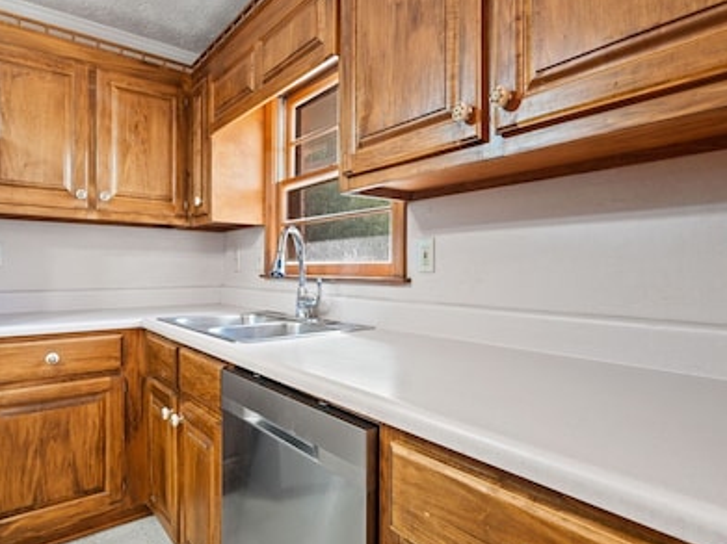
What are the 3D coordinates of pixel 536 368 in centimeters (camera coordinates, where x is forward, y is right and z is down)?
(97, 37, 20)

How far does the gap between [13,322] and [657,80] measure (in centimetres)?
216

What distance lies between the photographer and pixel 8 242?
208 cm

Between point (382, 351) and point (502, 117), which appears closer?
point (502, 117)

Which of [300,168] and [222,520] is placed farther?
[300,168]

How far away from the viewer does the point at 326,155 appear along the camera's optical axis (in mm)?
1978

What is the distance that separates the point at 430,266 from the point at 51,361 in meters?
1.44

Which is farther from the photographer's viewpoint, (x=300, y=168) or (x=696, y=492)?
(x=300, y=168)

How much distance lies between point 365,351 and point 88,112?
1772mm

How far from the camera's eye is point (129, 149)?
2125 mm

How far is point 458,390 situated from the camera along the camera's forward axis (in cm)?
80

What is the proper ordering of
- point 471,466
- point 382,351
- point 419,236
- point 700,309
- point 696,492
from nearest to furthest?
point 696,492 → point 471,466 → point 700,309 → point 382,351 → point 419,236

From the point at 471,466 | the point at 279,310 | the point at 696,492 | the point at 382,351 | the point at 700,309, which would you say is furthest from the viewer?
the point at 279,310

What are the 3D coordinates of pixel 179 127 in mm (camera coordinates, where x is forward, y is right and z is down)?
(2267, -933, -735)

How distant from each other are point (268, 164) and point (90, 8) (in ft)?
3.34

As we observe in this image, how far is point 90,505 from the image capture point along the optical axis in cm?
176

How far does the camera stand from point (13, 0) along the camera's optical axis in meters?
1.93

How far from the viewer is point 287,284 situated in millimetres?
2094

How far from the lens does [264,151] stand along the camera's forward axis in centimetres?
227

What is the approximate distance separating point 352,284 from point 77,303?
1511mm

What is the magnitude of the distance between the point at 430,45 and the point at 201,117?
1462 mm

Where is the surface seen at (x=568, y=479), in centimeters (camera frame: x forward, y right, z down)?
(51, 23, 23)

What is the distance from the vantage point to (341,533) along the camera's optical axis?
32.4 inches
